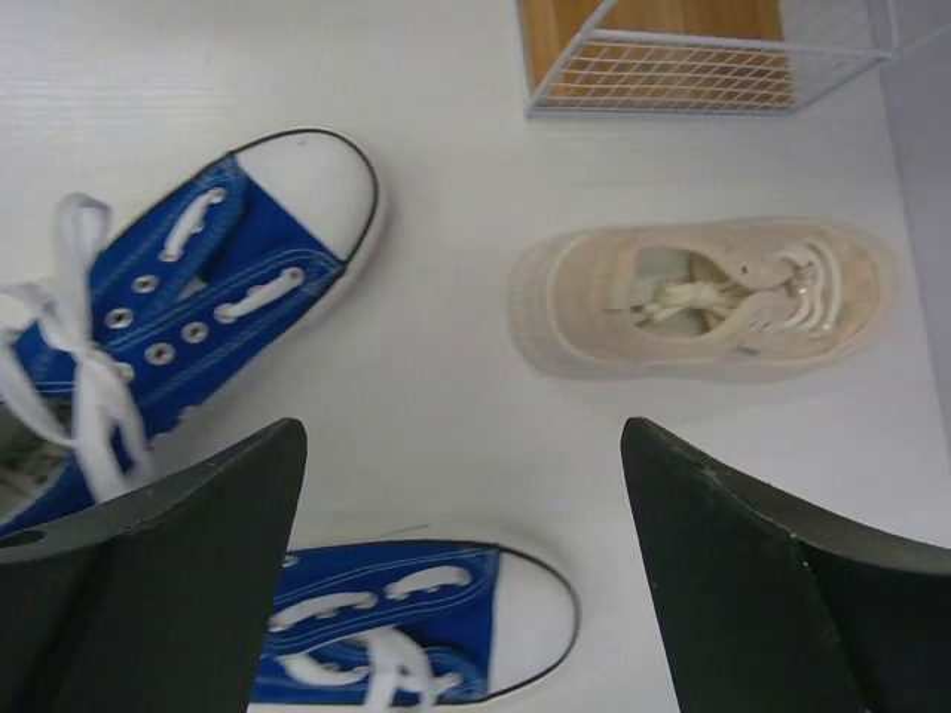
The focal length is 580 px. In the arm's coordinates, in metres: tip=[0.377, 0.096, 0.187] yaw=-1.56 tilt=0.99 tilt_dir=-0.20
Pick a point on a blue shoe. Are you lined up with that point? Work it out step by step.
Blue shoe: pixel (150, 318)
Spot straight below the gripper: (368, 424)
Error right in the picture: about -0.096 m
Error up in the picture: about 0.044 m
Picture right, in the arm's axes = (cos(yaw), sin(yaw)) = (cos(-1.56), sin(-1.56)) = (0.011, -1.000)
Picture up, in the arm's axes = (-sin(yaw), cos(yaw)) = (1.000, 0.011)
Move = error right * picture right + error up * picture up = -0.096 * (0.011, -1.000) + 0.044 * (1.000, 0.011) = (0.043, 0.096) m
New position = tip + move = (0.377, 0.096) + (0.043, 0.096) = (0.420, 0.192) m
Distance to move = sqrt(0.043^2 + 0.096^2) = 0.105 m
Lined up (within 0.02 m)? 0.105 >= 0.02, so no
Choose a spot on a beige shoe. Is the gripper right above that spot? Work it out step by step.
Beige shoe: pixel (754, 300)
Spot straight below the gripper: (368, 424)
Error right in the picture: about 0.178 m
Error up in the picture: about 0.063 m
Picture right, in the arm's axes = (cos(yaw), sin(yaw)) = (cos(-1.56), sin(-1.56)) = (0.011, -1.000)
Picture up, in the arm's axes = (-sin(yaw), cos(yaw)) = (1.000, 0.011)
Move = error right * picture right + error up * picture up = 0.178 * (0.011, -1.000) + 0.063 * (1.000, 0.011) = (0.065, -0.177) m
New position = tip + move = (0.377, 0.096) + (0.065, -0.177) = (0.442, -0.081) m
Distance to move = sqrt(0.065^2 + (-0.177)^2) = 0.189 m
Lined up (within 0.02 m)? 0.189 >= 0.02, so no
